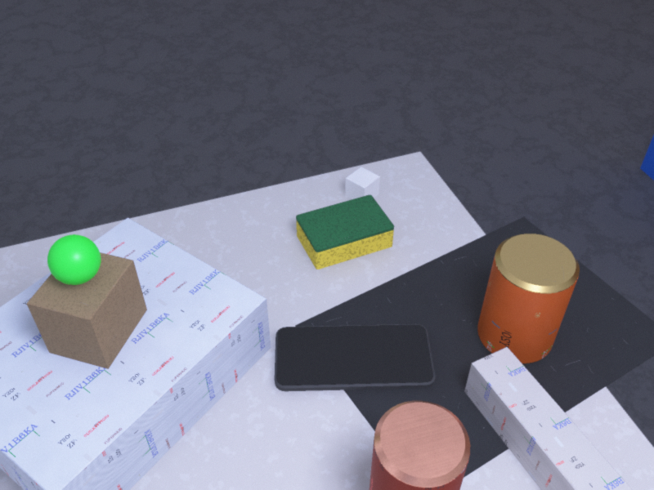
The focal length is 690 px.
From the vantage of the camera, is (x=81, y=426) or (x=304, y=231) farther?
(x=304, y=231)

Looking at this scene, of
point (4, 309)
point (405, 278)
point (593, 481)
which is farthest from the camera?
point (405, 278)

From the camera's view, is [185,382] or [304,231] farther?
[304,231]

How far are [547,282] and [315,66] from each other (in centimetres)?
193.0

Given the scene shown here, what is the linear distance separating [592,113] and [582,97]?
0.092 m

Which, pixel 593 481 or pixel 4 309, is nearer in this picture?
pixel 593 481

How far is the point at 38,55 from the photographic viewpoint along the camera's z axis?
2.446 metres

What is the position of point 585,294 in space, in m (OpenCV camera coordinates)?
(0.275, 0.053, 0.728)

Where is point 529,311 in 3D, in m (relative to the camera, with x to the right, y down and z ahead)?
(0.179, 0.059, 0.606)

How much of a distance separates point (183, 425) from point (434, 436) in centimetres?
23.9

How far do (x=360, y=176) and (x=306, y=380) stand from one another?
287 mm

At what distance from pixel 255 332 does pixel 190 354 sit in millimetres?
75

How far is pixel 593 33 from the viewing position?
2.565 m

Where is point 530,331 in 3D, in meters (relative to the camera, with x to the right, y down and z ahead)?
(0.186, 0.079, 0.624)

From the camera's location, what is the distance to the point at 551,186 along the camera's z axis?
6.288 ft

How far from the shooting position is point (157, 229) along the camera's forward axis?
2.632 ft

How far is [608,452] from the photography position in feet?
1.957

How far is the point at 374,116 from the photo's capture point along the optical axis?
2.168 meters

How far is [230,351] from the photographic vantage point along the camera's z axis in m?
0.613

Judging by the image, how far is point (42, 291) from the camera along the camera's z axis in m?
0.543

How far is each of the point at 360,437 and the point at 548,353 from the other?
205mm

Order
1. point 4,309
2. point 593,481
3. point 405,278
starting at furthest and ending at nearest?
point 405,278
point 4,309
point 593,481

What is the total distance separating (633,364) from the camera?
662 mm
